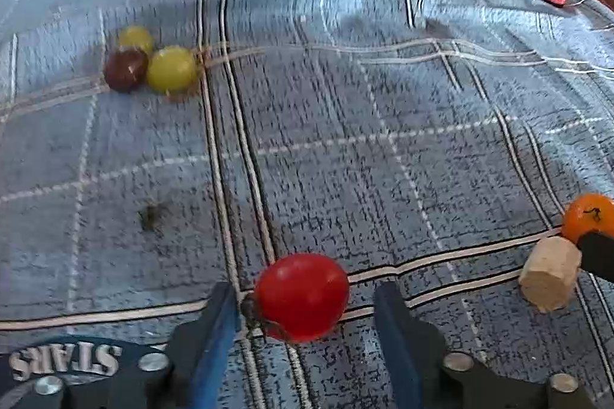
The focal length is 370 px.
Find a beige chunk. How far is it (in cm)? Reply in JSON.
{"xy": [548, 279], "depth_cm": 12.1}
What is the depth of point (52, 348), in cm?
10.8
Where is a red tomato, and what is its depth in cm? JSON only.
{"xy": [301, 293], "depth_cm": 10.8}
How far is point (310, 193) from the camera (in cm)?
15.8
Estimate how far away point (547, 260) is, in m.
0.12
